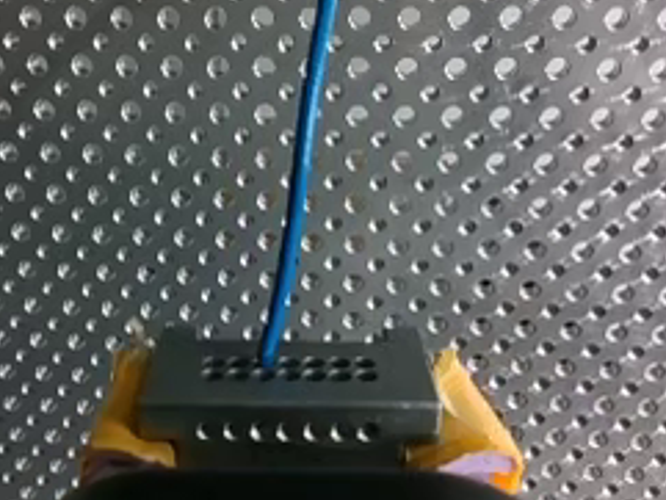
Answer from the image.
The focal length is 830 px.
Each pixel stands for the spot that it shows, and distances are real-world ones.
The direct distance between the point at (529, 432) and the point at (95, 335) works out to 22.1 cm.
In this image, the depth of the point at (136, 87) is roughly 35.8 cm.
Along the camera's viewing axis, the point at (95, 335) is 41.1 cm out.
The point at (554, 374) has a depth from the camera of 40.3 cm.
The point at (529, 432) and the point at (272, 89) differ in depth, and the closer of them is the point at (272, 89).
